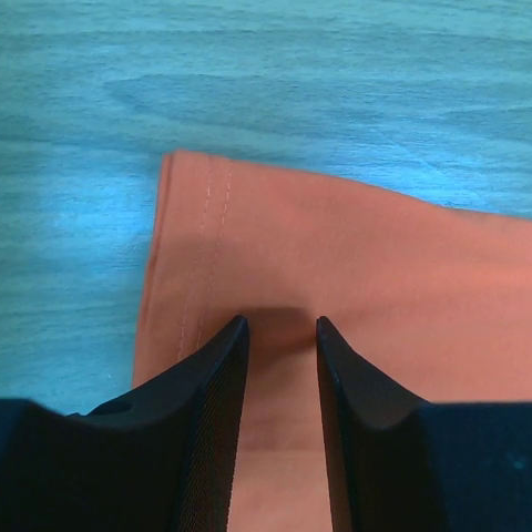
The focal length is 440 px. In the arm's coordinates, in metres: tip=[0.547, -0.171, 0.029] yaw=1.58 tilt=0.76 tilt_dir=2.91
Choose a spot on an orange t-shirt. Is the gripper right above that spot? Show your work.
Orange t-shirt: at (470, 305)
Going straight down, the gripper lands at: (276, 322)
Error right in the picture ~ 0.077 m
Error up in the picture ~ 0.002 m
Picture right, in the arm's axes = (cos(yaw), sin(yaw)) = (cos(1.58), sin(1.58)) = (-0.009, 1.000)
Picture up, in the arm's axes = (-sin(yaw), cos(yaw)) = (-1.000, -0.009)
Move = error right * picture right + error up * picture up = 0.077 * (-0.009, 1.000) + 0.002 * (-1.000, -0.009) = (-0.003, 0.077) m
New position = tip + move = (0.547, -0.171) + (-0.003, 0.077) = (0.544, -0.094) m
Distance to move = sqrt((-0.003)**2 + 0.077**2) = 0.077 m
Lined up (within 0.02 m)? 0.077 >= 0.02, so no
